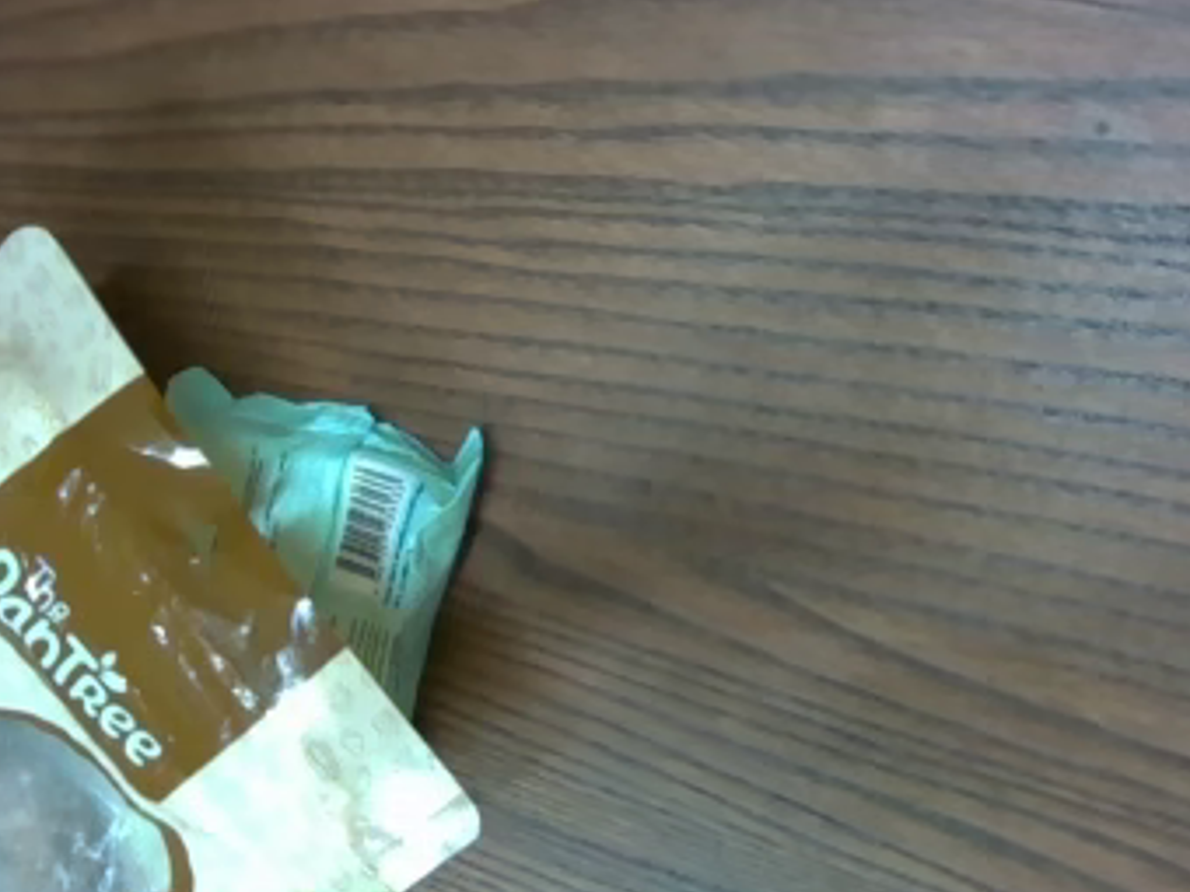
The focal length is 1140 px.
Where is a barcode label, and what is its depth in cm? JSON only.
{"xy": [379, 487], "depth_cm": 25.1}
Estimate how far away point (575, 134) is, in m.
0.241
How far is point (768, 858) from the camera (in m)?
0.260
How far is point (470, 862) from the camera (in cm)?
28.4
